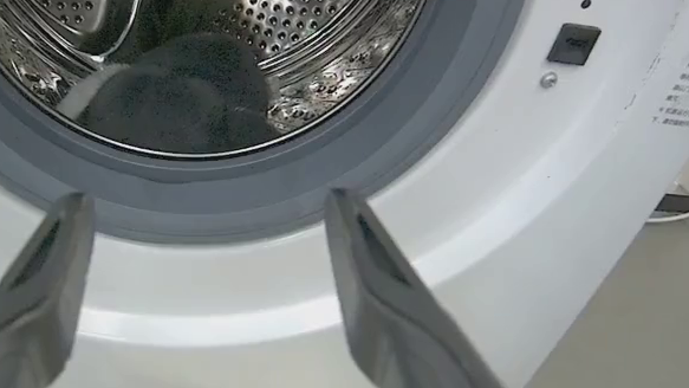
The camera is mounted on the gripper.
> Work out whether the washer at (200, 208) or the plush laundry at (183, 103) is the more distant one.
The plush laundry.
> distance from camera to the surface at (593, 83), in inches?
14.2 inches.
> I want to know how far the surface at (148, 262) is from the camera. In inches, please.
14.7 inches.
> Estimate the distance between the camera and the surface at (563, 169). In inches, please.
15.0 inches.
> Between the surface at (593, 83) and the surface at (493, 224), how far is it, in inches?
4.1 inches.
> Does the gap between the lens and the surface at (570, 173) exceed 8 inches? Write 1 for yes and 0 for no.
1
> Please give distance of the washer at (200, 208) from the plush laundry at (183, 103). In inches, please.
5.6 inches.
